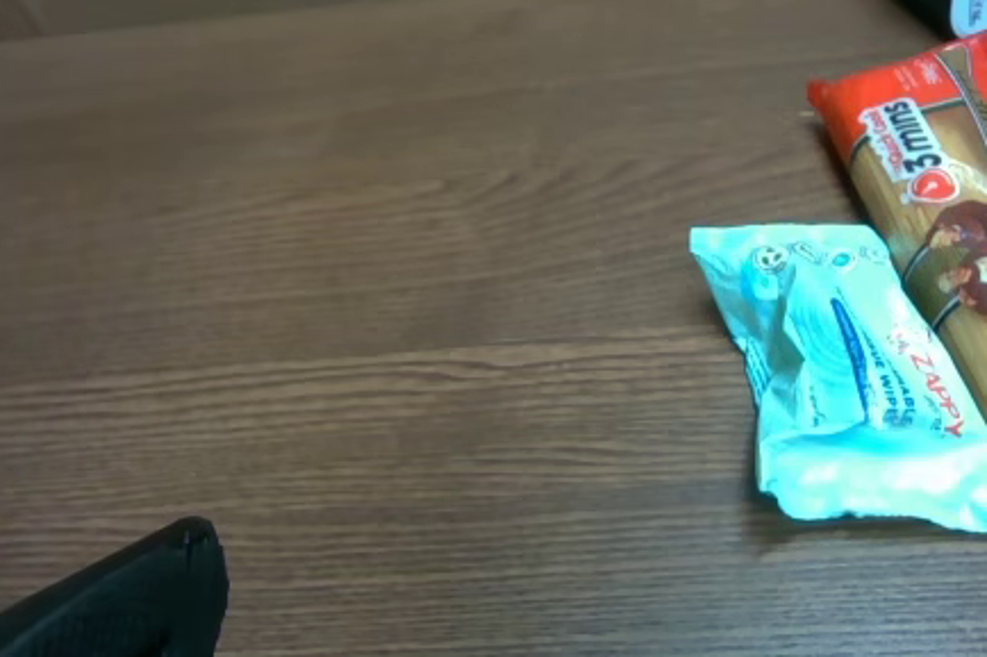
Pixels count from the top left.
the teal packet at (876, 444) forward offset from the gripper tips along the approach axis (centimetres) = 12.1
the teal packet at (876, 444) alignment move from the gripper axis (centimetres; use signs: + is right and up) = [8.9, -7.3]
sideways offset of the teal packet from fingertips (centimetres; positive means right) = 8.9
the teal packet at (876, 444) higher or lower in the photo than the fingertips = higher
